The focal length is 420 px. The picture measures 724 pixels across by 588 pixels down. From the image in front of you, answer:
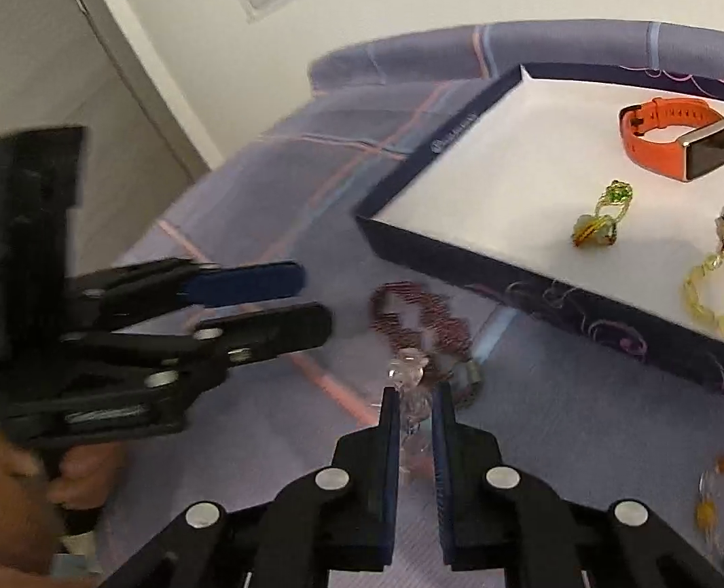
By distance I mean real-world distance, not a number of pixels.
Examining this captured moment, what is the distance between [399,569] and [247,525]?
0.074 m

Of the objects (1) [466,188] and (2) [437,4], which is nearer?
(1) [466,188]

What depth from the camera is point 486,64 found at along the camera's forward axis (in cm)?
34.4

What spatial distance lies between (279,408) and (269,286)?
0.059 meters

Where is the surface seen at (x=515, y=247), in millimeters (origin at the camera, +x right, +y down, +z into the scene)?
(71, -22, 184)

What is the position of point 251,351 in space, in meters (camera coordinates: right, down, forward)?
(-0.039, 0.020, 0.142)

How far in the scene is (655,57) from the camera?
216 mm

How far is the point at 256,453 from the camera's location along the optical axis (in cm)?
17.4

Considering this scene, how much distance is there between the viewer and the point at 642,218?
15.8cm

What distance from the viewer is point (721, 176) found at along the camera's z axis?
146 mm

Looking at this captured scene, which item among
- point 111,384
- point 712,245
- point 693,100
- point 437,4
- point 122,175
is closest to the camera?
point 111,384

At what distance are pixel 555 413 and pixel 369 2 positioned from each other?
1.623 ft

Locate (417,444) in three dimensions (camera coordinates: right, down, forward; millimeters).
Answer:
(19, 53, 138)

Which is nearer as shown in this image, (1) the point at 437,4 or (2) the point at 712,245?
(2) the point at 712,245

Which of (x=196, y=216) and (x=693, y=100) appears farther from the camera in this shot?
(x=196, y=216)

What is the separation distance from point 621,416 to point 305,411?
0.129 m

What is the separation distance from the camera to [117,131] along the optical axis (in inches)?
44.10

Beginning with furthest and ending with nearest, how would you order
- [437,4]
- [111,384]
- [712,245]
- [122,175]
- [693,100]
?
[122,175], [437,4], [693,100], [712,245], [111,384]

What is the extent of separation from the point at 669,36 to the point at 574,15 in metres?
0.091

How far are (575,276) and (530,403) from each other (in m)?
0.060

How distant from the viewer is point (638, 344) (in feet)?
0.381

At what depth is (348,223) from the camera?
26.0 cm

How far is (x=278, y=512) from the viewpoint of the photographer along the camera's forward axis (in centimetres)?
6.7
